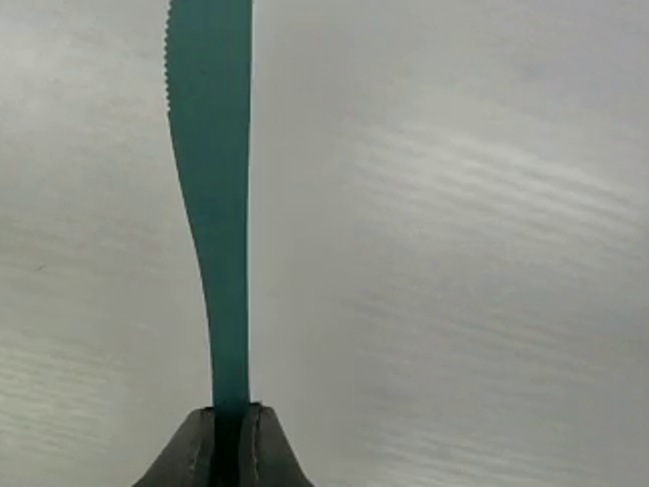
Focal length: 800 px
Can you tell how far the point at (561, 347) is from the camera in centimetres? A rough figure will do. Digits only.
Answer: 20
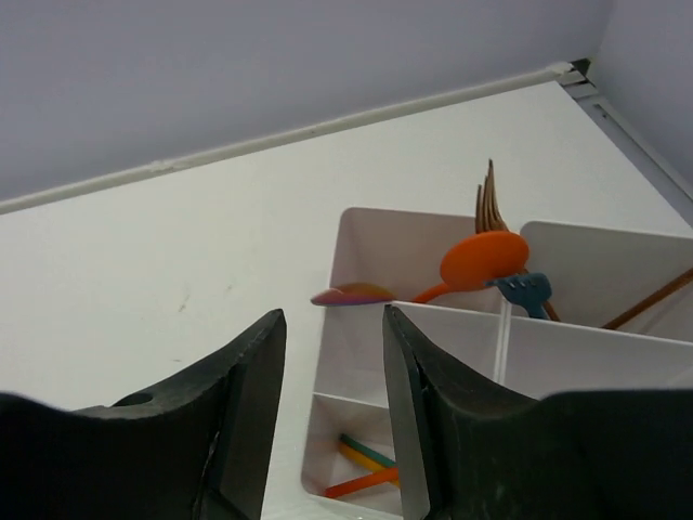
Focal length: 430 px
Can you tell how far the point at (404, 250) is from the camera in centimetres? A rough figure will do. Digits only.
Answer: 24
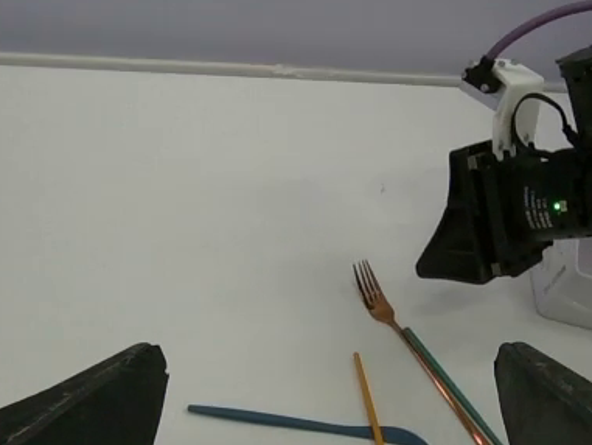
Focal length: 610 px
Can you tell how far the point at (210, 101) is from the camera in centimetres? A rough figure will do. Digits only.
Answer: 69
